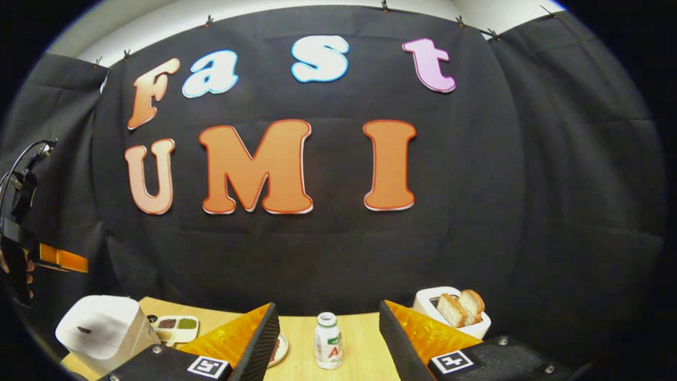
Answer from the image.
how much deeper in the frame is the spot at pixel (224,111) than the white bottle near (328,341)
Roughly 278 mm.
Check whether the distance from the camera to the spot at pixel (368,333) is below 230 mm.
No.
Can you tell me whether the spot at pixel (373,75) or the spot at pixel (233,371) is closer to the camera?
The spot at pixel (233,371).
What's the camera's distance to the divided sauce tray near (178,327)?
Roughly 461 mm.
